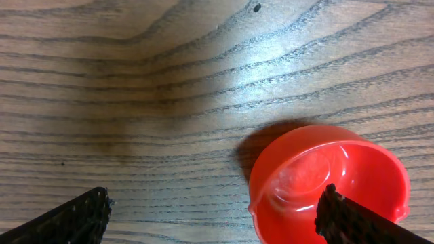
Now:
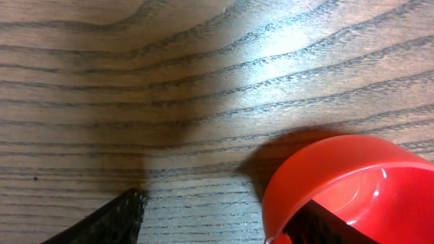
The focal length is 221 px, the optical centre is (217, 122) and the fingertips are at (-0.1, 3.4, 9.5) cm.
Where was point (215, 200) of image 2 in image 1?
[211, 183]
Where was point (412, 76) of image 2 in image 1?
[369, 79]
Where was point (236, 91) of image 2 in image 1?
[227, 91]
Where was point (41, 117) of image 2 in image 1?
[70, 113]
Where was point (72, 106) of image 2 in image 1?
[94, 104]
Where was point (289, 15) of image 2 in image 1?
[268, 31]
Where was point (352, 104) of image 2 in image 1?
[321, 101]
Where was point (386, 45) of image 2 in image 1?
[346, 54]
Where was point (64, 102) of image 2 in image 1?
[88, 100]
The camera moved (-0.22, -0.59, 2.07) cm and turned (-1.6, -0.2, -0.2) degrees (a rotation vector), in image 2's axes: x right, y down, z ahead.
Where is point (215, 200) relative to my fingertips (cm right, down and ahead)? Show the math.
Same point in image 1: (211, 183)
Lens distortion: small
Without the rotation = (211, 183) rotated by (1.6, 0.2, 0.2) degrees = (212, 176)
Disparity in y = 176 - 200 = -24 px
Pixels from centre = 176 - 122 = 54 px
Depth = (focal length * move down - pixels from centre * move ahead) / disparity = (221 * (-0.59) - 54 * 2.07) / (-24) = (-130.39 - 111.78) / (-24) = -242.17 / (-24) = 10.1 cm
Right of the camera = (x - centre x) * depth / focal length = (215 - 217) * 10.1 / 221 = -0.1 cm
Down from the camera = (y - centre y) * depth / focal length = (200 - 122) * 10.1 / 221 = 3.6 cm
Offset = (right, down, depth) - fingertips = (-0.1, 3.6, 10.1) - (-0.1, 3.4, 9.5) = (0.0, 0.2, 0.6) cm
Is that point where the fingertips would close? yes
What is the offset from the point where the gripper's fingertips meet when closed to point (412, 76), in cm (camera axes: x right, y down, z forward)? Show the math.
Same point in image 1: (369, 79)
Lens distortion: small
Without the rotation = (369, 79) rotated by (1.6, 0.2, 0.2) degrees = (371, 73)
Disparity in x = 371 - 412 = -41 px
Pixels from centre = 371 - 217 = 154 px
Depth = (focal length * move right - pixels from centre * move ahead) / disparity = (221 * (-0.22) - 154 * 2.07) / (-41) = (-48.62 - 318.78) / (-41) = -367.4 / (-41) = 9.0 cm
Right of the camera = (x - centre x) * depth / focal length = (412 - 217) * 9.0 / 221 = 7.9 cm
Down from the camera = (y - centre y) * depth / focal length = (76 - 122) * 9.0 / 221 = -1.9 cm
Offset = (right, down, depth) - fingertips = (7.9, -1.9, 9.0) - (-0.1, 3.4, 9.5) = (8.0, -5.3, -0.5) cm
Is that point where the fingertips would close? no
